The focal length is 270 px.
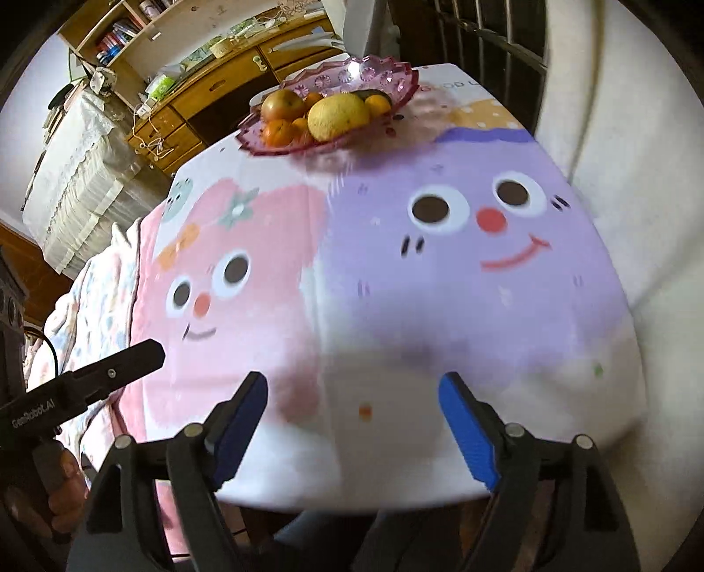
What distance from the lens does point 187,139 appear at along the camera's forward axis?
987 millimetres

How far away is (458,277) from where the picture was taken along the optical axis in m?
0.24

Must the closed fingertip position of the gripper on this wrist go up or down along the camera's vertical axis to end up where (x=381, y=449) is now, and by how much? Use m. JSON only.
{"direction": "down", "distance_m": 0.092}

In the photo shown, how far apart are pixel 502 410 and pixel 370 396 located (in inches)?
4.66

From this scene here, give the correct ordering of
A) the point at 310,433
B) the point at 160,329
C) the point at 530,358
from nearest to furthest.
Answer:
1. the point at 530,358
2. the point at 310,433
3. the point at 160,329

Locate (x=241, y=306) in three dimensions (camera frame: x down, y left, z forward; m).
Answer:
(0.004, 0.131, 0.298)

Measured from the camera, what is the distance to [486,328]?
0.707 feet

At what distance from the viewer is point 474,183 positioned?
259 mm

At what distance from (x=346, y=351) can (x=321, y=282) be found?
7.6cm

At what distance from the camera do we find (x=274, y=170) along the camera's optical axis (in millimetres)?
357

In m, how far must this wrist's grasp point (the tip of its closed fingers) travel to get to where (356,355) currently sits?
0.11

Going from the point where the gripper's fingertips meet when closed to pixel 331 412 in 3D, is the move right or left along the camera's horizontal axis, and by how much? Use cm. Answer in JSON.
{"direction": "left", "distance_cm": 2.1}

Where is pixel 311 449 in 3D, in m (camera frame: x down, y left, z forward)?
(0.139, 0.040, 0.228)

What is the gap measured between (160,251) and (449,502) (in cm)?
56.2

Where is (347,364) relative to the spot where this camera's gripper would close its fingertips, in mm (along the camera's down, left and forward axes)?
(20, 6, 113)

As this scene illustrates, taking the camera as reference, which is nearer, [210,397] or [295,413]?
[295,413]

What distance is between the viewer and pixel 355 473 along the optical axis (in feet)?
0.69

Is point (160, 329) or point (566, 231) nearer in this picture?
point (566, 231)

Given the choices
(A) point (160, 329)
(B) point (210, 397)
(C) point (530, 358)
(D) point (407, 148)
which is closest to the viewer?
(C) point (530, 358)

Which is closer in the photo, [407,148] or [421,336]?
[421,336]

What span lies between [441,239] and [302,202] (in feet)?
0.58

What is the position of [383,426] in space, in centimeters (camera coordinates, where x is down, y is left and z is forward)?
(10.7, -2.6, 21.7)

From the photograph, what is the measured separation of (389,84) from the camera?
0.31m

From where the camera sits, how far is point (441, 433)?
0.660ft

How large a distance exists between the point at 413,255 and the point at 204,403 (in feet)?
0.96

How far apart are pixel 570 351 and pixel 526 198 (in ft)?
0.55

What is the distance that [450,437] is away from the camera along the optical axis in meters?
0.20
